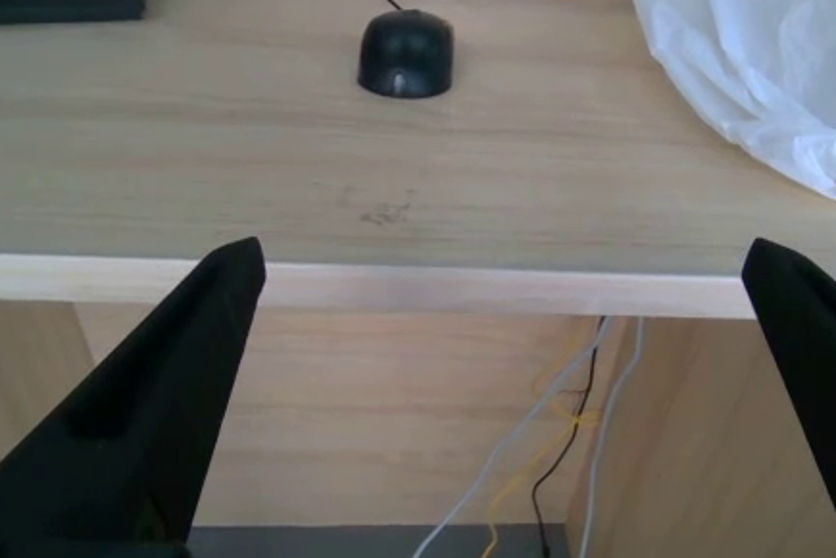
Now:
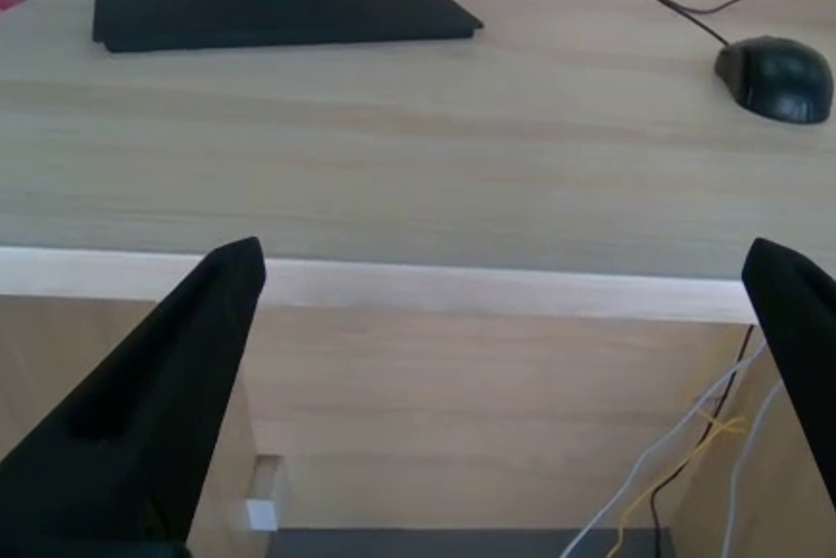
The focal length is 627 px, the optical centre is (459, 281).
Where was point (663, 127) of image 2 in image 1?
[242, 104]
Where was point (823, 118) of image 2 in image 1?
[439, 92]
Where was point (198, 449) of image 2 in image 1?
on the gripper
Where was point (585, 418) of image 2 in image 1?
[449, 411]
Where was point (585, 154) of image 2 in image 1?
[119, 130]
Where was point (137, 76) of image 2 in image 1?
out of view
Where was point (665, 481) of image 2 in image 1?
[541, 476]
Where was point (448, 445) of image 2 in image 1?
[317, 437]
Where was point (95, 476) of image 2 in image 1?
on the gripper
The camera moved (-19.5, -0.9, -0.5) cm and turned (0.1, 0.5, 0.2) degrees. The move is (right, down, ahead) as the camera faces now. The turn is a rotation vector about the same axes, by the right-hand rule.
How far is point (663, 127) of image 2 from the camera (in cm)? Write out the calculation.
Match in image 1: (242, 104)
Lens distortion: small
Corrected for the turn = (242, 104) rotated by (-0.1, -0.5, -0.2) degrees = (235, 105)
Shift in x = 235 - 663 = -428 px
Pixels from centre = 235 - 459 = -224 px
Depth = (focal length * move right - pixels from centre * move ahead) / shift = (627 * (-19.5) - (-224) * (-0.5)) / (-428) = (-12226.5 - 112) / (-428) = -12338.5 / (-428) = 28.8 cm
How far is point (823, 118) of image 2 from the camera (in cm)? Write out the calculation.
Match in image 1: (439, 92)
Lens distortion: small
Corrected for the turn = (439, 92) rotated by (-0.1, -0.5, -0.2) degrees = (433, 93)
Shift in x = 433 - 823 = -390 px
Pixels from centre = 433 - 459 = -26 px
Depth = (focal length * move right - pixels from centre * move ahead) / shift = (627 * (-19.5) - (-26) * (-0.5)) / (-390) = (-12226.5 - 13) / (-390) = -12239.5 / (-390) = 31.4 cm
